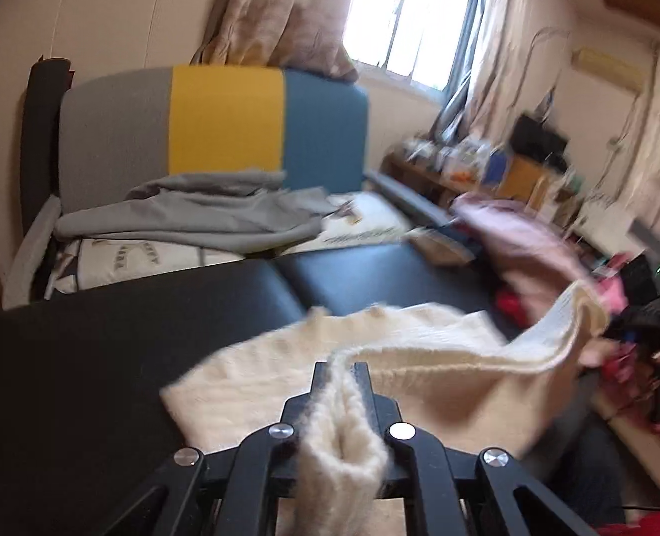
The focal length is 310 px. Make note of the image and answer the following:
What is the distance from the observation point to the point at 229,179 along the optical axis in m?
0.83

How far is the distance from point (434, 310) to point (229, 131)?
2.628 feet

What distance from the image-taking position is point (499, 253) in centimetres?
61.3

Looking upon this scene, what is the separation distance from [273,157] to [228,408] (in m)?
0.88

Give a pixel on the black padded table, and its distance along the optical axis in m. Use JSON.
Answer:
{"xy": [97, 339], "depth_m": 0.327}

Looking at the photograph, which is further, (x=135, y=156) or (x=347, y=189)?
(x=347, y=189)

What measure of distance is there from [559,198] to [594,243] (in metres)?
0.50

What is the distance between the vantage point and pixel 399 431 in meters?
0.08

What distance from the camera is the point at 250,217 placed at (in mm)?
814

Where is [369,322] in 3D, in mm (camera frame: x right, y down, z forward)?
(55, 77, 422)

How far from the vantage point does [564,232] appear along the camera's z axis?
6.726 feet

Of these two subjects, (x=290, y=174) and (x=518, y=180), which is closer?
(x=290, y=174)

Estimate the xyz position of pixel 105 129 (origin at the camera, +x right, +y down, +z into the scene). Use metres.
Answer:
(-0.660, -0.421, 0.657)

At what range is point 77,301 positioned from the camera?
368mm

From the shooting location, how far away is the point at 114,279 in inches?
21.90

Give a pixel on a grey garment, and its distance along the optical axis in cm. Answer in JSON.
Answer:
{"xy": [196, 215], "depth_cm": 73.9}

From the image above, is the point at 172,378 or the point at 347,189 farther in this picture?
the point at 347,189

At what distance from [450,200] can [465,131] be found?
0.56 metres

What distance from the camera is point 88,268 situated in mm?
541

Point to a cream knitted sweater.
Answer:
(396, 339)
